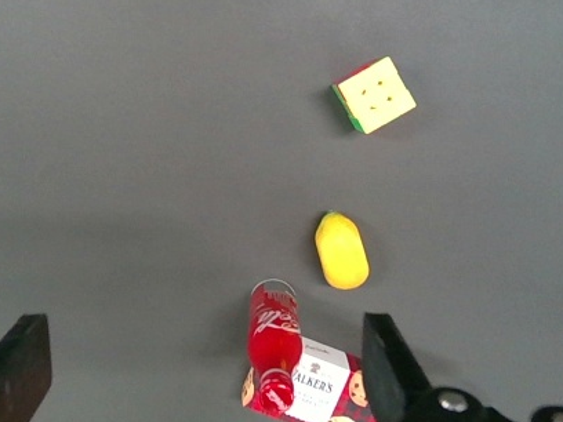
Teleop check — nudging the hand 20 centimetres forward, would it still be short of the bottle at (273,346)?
yes
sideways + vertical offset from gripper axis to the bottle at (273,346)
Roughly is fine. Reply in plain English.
Needs 4 centimetres to the right and 17 centimetres down to point at the bottle at (273,346).
